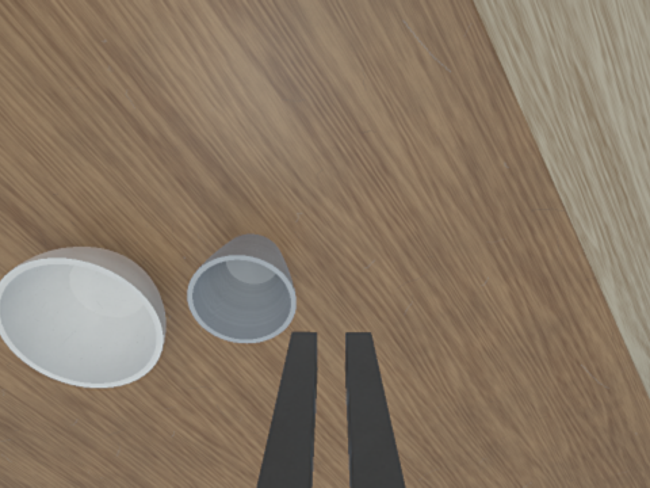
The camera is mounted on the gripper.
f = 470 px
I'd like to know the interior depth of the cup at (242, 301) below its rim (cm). 5
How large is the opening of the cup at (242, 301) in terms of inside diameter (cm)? 6
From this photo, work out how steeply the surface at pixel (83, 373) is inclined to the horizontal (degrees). 81
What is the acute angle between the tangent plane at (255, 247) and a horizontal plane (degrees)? 76
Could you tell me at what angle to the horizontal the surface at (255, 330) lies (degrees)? 80
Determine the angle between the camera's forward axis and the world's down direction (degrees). 30
